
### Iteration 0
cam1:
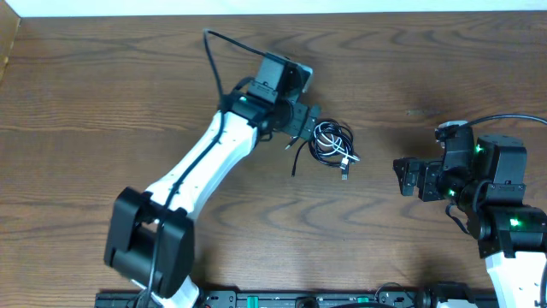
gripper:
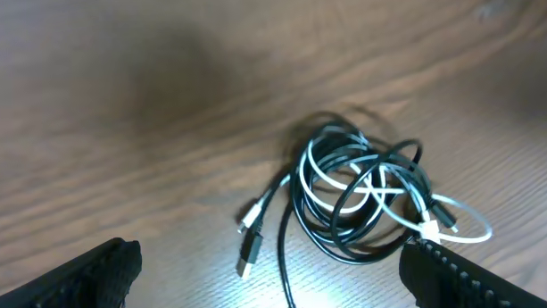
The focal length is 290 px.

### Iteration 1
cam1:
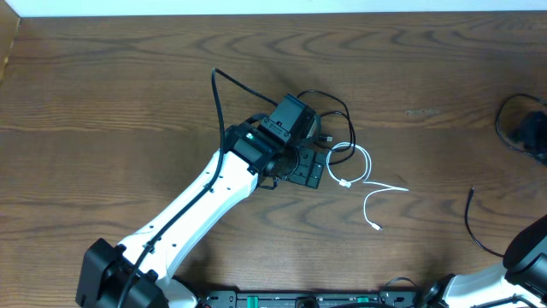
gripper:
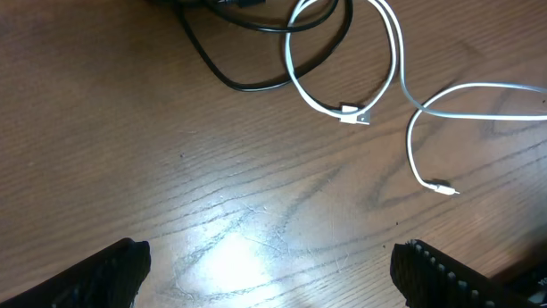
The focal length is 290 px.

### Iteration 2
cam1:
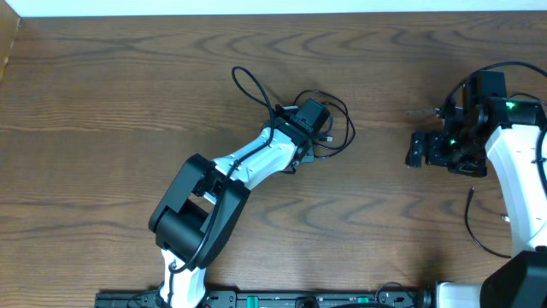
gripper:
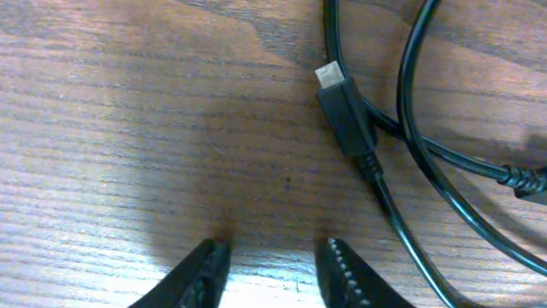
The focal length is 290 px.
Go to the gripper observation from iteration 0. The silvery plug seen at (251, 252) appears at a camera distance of 21.1 cm.
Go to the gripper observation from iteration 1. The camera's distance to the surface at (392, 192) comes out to 27.1 cm.
